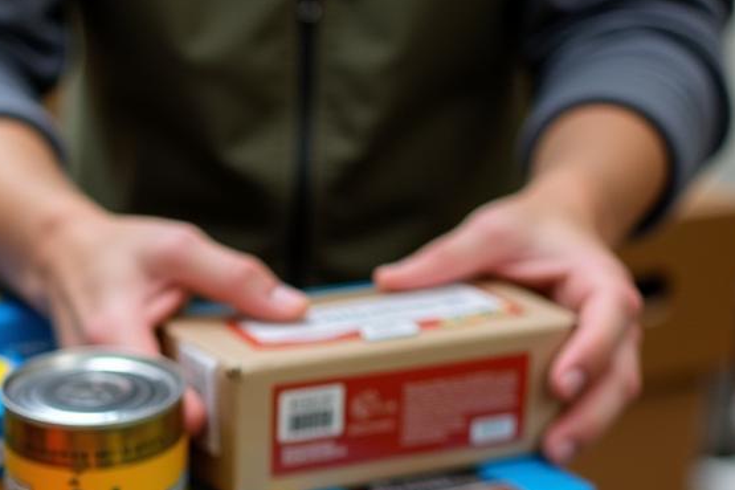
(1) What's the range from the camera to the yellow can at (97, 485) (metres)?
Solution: The yellow can at (97, 485) sits about 0.716 m away.
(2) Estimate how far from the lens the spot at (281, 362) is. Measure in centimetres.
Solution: 76.1 cm.
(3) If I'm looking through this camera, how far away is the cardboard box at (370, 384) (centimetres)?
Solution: Its depth is about 78.0 cm.
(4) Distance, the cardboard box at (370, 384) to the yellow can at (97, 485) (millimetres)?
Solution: It comes to 119 mm.
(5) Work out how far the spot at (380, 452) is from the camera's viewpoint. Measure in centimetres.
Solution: Approximately 79.4 cm.
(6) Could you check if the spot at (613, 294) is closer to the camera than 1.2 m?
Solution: Yes.
